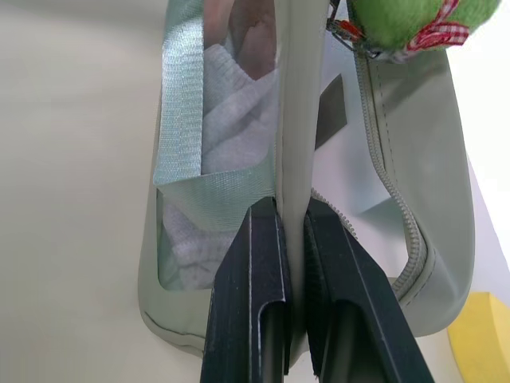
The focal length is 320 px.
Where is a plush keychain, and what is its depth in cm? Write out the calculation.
Pixel: (397, 28)
Opposite edges: (336, 30), (474, 30)
Span in pixels = 474 - 336 = 138 px
Actual span ≈ 5.1 cm
Depth = focal length × actual span / span in pixels = 320 × 5.1 / 138 = 11.8 cm
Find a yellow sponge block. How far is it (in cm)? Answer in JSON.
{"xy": [479, 334], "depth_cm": 31.8}
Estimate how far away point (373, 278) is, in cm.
6.1
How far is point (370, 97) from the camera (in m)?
0.132
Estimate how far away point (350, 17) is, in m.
0.120
